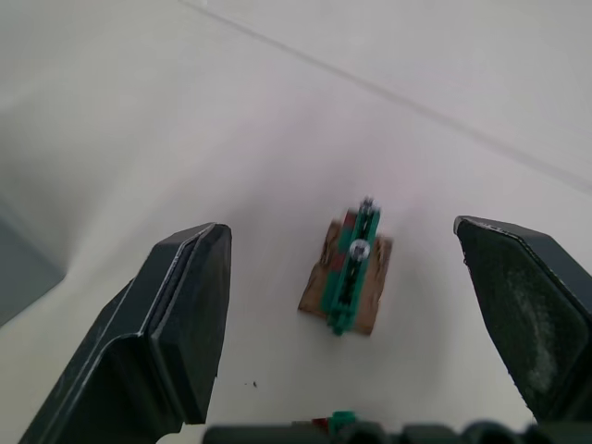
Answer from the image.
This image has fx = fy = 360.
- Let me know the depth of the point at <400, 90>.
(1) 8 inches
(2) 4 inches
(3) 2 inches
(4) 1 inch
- 1
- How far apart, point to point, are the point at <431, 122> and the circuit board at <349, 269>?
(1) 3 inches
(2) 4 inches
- 2
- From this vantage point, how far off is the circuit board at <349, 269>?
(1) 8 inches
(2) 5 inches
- 2
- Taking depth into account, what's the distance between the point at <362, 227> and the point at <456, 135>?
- 3 inches
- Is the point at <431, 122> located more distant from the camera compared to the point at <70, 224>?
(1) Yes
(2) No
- 1
